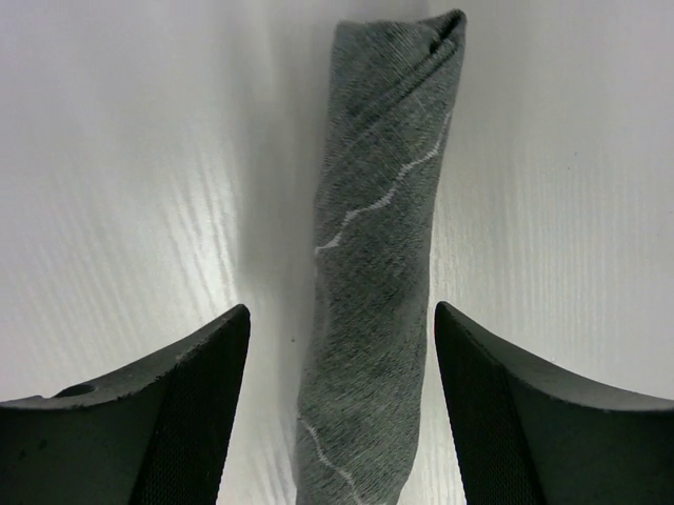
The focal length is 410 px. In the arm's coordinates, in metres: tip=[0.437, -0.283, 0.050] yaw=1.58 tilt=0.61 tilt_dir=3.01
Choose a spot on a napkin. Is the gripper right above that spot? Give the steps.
Napkin: pixel (374, 284)
Going straight down, the gripper lands at: (338, 305)
Gap right in the image ≈ 0.013 m
Gap up in the image ≈ 0.009 m
Image right, in the arm's axes = (cos(yaw), sin(yaw)) = (cos(1.58), sin(1.58)) = (-0.009, 1.000)
Image up, in the arm's axes = (-sin(yaw), cos(yaw)) = (-1.000, -0.009)
Move = gap right × image right + gap up × image up = 0.013 × (-0.009, 1.000) + 0.009 × (-1.000, -0.009) = (-0.009, 0.013) m
New position = tip + move = (0.437, -0.283) + (-0.009, 0.013) = (0.428, -0.270) m
Distance to move = √((-0.009)² + 0.013²) = 0.016 m
Lined up (within 0.02 m)? 0.016 < 0.02, so yes
